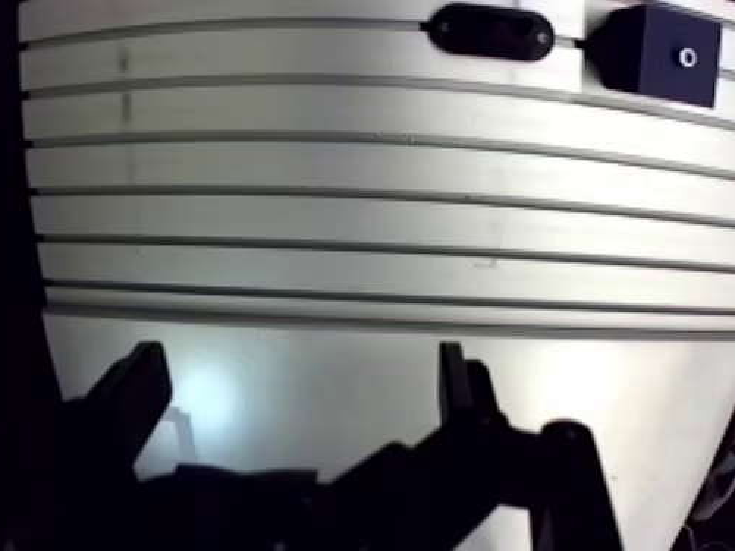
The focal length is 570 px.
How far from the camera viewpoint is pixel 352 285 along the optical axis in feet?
1.724

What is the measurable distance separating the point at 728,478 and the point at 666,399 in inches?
7.16

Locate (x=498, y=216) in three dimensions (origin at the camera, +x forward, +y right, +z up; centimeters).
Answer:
(49.7, 11.7, 5.4)

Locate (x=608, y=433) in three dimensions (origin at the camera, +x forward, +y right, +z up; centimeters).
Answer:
(57.7, 27.1, -17.8)

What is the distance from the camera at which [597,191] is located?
1.587ft

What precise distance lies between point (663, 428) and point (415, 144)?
0.433m

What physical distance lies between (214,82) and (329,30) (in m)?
0.111

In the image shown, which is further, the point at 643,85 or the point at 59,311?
the point at 59,311

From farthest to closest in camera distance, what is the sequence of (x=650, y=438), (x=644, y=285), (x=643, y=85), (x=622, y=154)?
1. (x=650, y=438)
2. (x=644, y=285)
3. (x=622, y=154)
4. (x=643, y=85)

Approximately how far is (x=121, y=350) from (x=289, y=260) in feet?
0.692

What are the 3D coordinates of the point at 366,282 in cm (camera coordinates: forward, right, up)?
(52.4, -0.1, -0.6)

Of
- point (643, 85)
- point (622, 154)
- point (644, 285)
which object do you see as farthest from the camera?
point (644, 285)

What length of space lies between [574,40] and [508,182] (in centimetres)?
14.5

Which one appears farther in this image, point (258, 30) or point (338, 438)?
point (338, 438)

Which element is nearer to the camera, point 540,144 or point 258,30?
point 258,30

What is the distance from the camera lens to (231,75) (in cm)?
45.8

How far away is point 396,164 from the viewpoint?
1.584ft

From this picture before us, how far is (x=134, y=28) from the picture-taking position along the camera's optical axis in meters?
0.445

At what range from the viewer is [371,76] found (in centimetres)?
45.5

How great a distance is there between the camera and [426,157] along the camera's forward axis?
0.480m

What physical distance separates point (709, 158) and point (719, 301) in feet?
0.522

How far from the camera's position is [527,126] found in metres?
0.465

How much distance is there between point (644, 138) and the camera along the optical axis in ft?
1.514
